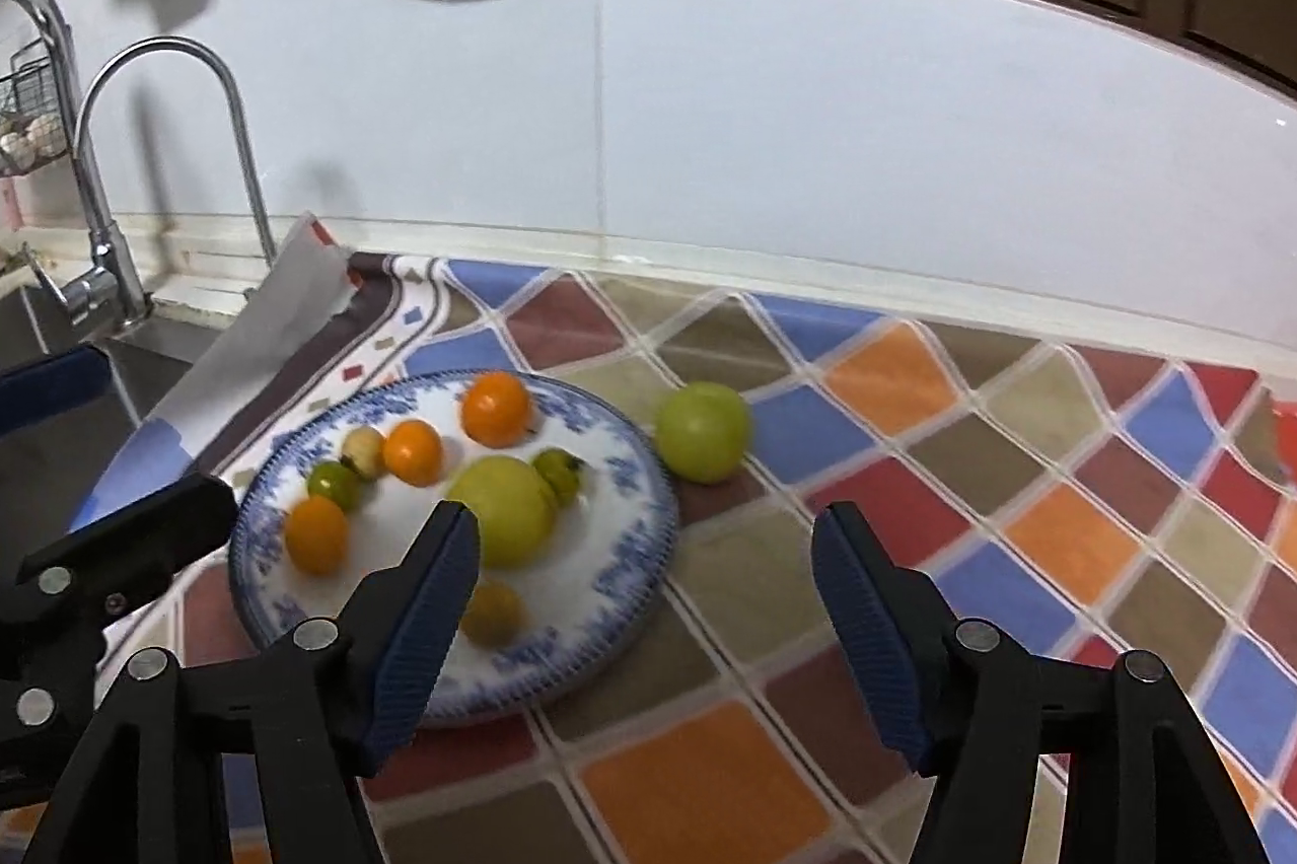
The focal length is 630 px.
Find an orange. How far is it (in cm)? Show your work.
Location: (498, 410)
Edge pixels: (478, 442), (517, 377)
Apparent size = sqrt((517 - 478)^2 + (442 - 377)^2) = 76 px
True size: about 4.0 cm
Depth = focal length * true size / apparent size = 630 * 4.0 / 76 = 33.2 cm
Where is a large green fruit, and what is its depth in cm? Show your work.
Location: (701, 428)
Edge pixels: (677, 475), (727, 388)
Apparent size = sqrt((727 - 677)^2 + (475 - 388)^2) = 100 px
True size: about 4.8 cm
Depth = focal length * true size / apparent size = 630 * 4.8 / 100 = 30.2 cm
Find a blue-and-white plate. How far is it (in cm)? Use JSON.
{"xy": [588, 588], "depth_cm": 24.6}
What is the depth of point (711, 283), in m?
0.396
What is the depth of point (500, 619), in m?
0.221
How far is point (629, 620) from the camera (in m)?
0.228
